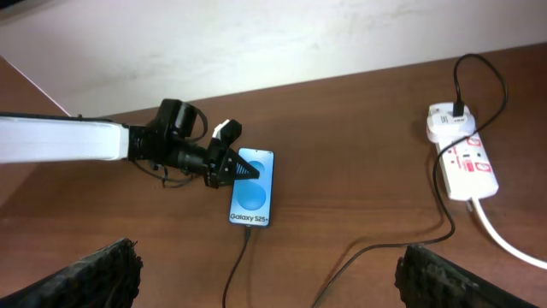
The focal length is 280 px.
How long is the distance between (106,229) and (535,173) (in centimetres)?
82.6

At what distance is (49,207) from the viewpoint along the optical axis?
2.477ft

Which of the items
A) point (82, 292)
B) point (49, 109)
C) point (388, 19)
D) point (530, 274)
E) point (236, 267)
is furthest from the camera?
point (49, 109)

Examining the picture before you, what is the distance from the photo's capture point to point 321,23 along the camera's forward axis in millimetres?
652

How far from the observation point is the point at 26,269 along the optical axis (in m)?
0.624

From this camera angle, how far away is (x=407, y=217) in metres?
0.441

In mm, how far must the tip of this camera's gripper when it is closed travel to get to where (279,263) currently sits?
390

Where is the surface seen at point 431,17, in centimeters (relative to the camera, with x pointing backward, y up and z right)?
(-60.4, 29.8, 35.2)

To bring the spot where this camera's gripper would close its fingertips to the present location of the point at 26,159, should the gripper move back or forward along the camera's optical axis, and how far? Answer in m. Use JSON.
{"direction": "forward", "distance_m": 0.244}

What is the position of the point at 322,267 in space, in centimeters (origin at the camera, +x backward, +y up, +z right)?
(-43.1, -17.8, 8.0)

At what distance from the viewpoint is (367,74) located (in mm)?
718

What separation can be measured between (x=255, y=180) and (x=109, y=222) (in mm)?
378

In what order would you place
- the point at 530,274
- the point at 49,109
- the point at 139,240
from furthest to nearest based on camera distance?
the point at 49,109
the point at 139,240
the point at 530,274

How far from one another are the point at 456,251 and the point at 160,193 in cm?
59.0

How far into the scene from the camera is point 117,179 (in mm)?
746

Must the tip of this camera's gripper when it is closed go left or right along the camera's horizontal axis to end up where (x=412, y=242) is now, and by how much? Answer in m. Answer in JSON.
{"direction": "right", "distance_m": 0.213}

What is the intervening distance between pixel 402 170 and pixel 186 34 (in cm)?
62.0

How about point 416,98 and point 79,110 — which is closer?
point 416,98

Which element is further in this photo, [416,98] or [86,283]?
[416,98]

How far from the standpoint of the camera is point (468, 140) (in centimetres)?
46.8

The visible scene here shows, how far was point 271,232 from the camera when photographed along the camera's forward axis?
0.499 meters

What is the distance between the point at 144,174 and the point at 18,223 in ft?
1.269

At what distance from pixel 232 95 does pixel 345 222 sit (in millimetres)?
542

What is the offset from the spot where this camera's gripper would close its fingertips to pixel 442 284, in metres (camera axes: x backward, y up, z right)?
(0.022, 0.000, 0.046)

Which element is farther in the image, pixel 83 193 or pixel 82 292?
pixel 83 193

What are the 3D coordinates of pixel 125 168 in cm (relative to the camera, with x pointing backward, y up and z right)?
(-76.9, -4.2, -40.6)

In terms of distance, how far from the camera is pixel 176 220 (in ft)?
1.923
